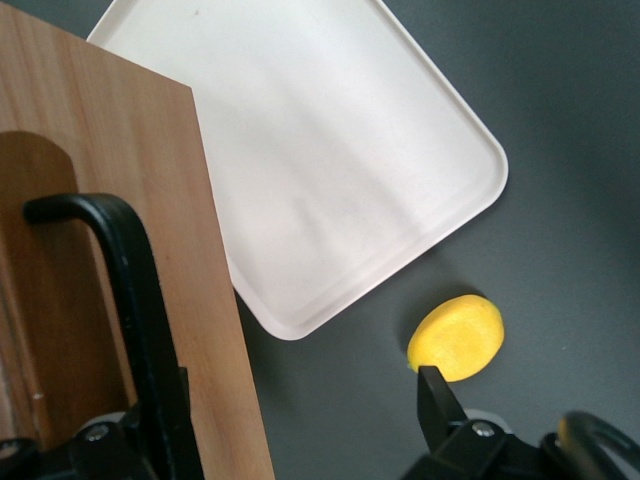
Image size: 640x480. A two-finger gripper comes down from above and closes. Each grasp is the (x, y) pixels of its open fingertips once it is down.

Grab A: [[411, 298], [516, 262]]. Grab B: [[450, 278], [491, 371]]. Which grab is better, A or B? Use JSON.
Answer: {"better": "B", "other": "slips"}

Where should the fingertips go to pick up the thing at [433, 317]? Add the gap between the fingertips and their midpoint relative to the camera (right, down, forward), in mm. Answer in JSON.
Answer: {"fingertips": [[402, 345], [507, 320]], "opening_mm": 90, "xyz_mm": [110, 80, 331]}

